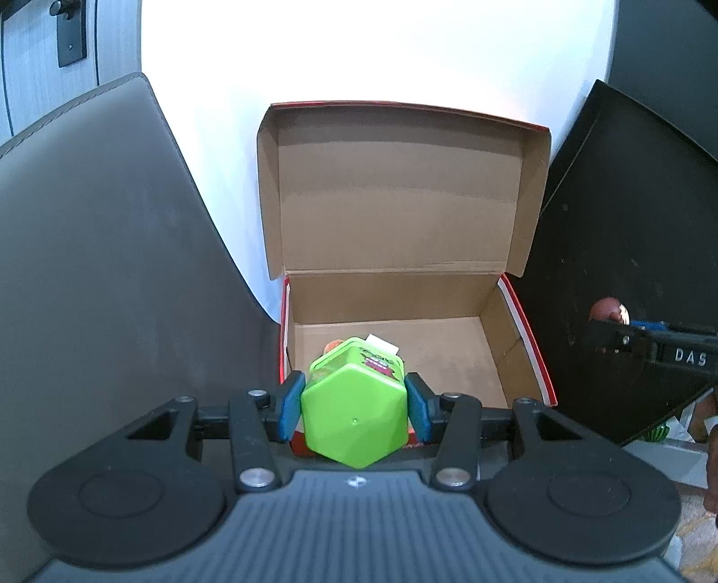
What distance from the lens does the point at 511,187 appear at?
31.7 cm

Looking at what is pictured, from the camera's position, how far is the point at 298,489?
55 millimetres

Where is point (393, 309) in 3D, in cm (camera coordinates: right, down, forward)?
(5.2, 0.6, 46.5)

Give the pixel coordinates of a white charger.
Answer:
[382,343]

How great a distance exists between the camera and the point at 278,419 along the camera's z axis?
10.0cm

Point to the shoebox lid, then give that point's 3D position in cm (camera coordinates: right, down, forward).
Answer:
[399,197], at (4.9, -12.2, 36.2)

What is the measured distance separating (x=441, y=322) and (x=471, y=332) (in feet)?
0.156

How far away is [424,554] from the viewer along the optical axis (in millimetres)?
38

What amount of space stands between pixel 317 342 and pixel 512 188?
31.8cm

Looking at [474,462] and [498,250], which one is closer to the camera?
[474,462]

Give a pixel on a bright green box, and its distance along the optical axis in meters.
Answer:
[354, 411], 0.122 meters

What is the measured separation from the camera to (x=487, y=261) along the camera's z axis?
37.2cm

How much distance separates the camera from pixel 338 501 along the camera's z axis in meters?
0.052

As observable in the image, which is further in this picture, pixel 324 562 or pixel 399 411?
pixel 399 411

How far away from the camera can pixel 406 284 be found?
42.4cm

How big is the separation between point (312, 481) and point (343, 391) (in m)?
0.064

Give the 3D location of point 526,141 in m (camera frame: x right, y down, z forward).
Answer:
(0.177, -0.171, 0.282)

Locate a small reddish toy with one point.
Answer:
[332, 345]

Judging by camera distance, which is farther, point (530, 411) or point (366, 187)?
point (366, 187)

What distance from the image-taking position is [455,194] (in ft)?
1.132

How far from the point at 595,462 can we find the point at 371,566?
0.171 ft
